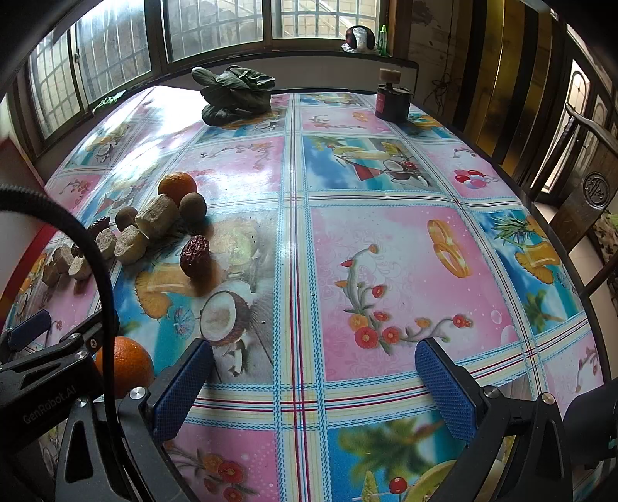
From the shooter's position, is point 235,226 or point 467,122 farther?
point 467,122

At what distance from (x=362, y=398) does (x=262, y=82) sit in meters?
0.47

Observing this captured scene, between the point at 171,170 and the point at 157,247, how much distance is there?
13.1cm

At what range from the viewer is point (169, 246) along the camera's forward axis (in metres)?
0.16

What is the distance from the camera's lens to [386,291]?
0.437 feet

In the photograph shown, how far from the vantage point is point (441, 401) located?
0.08 m

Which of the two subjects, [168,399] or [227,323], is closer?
[168,399]

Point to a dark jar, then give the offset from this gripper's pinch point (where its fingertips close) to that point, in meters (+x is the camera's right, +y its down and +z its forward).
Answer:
(392, 102), offset (0.128, -0.310, 0.161)

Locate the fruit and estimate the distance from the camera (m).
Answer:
(177, 186), 0.158 m

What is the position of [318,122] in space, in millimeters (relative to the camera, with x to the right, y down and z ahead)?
(11, -220, 295)

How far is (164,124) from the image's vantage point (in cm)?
31.6

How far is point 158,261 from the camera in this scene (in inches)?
5.81

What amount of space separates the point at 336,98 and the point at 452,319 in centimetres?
48.1

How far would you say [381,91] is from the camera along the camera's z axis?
0.29 m

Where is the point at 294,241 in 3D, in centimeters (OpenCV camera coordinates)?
(-1.1, -2.2, 15.6)

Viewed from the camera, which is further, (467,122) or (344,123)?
(467,122)

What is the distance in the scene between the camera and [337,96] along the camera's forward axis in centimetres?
41.1

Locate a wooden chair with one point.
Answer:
[587,185]

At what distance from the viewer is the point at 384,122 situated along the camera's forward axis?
310mm

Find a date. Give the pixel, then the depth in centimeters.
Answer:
(194, 251), 13.4 centimeters

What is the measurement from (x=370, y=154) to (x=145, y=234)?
23.2cm
